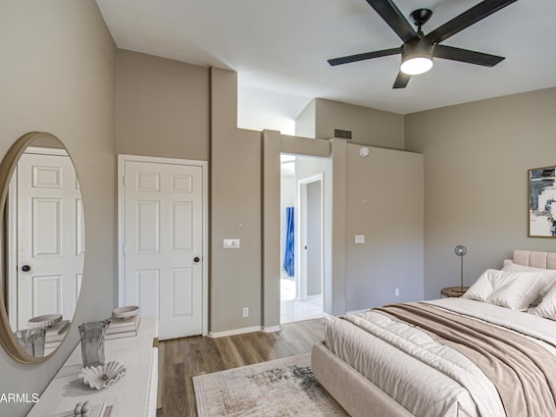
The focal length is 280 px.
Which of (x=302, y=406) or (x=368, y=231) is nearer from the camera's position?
(x=302, y=406)

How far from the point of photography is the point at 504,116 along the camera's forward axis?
12.1 ft

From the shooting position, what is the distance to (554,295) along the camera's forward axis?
241 centimetres

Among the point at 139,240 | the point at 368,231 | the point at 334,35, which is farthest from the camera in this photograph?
the point at 368,231

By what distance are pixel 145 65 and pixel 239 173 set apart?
161cm

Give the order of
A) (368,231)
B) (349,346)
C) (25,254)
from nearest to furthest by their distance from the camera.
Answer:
(25,254), (349,346), (368,231)

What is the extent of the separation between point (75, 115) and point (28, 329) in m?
1.37

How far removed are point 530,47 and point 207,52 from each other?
3.26 metres

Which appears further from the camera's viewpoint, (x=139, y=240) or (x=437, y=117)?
(x=437, y=117)

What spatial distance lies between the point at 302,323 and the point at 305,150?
7.89 feet

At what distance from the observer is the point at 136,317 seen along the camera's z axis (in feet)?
7.12

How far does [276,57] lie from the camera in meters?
3.15

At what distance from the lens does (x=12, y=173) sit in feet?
3.62

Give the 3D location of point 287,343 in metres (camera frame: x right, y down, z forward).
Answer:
(0.12, 1.57, 3.27)

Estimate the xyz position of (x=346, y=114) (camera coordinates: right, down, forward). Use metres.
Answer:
(1.09, -1.49, 4.45)

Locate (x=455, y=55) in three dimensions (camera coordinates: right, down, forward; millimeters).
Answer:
(1447, -1245, 2272)

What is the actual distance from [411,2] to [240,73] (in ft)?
6.70

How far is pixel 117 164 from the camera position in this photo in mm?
3148

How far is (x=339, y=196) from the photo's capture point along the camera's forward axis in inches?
160

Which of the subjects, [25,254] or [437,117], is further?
[437,117]

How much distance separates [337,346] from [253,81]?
3313mm

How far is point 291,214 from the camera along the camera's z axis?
23.4 ft

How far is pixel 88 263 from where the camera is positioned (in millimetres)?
2198
